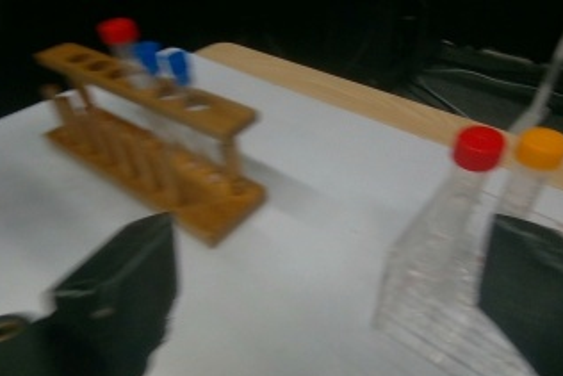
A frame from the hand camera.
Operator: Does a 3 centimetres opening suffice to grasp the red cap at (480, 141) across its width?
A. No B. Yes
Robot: B.
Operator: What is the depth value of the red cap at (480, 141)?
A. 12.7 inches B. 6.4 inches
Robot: B.
